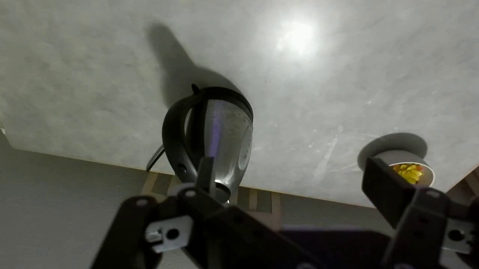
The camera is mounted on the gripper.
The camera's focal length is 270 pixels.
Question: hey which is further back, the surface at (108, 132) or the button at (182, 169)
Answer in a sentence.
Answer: The surface at (108, 132) is farther.

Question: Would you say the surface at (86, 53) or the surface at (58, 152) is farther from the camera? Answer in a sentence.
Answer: The surface at (58, 152) sits farther back.

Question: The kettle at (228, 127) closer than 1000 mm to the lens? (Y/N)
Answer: Y

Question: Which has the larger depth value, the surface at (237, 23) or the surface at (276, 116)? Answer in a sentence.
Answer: The surface at (276, 116) is further away.

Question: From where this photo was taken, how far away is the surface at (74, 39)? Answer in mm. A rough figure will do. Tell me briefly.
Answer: About 524 mm.

